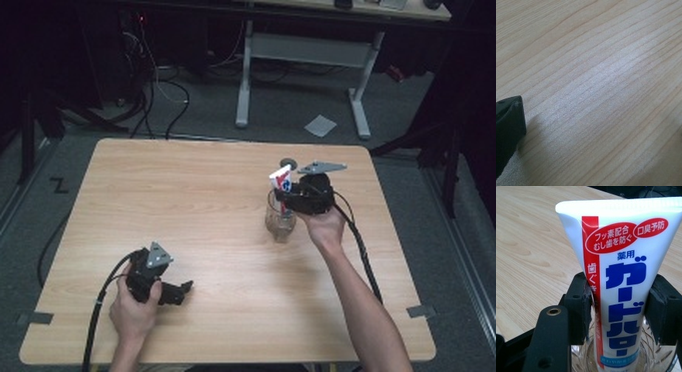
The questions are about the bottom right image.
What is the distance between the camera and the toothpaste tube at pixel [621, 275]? 7.7 cm
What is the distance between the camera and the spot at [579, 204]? 6.8 cm
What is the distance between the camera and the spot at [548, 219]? 35.6 cm
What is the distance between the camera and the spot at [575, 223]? 6.8 cm
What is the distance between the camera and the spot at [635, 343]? 10.1 cm
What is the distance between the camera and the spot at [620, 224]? 6.5 cm
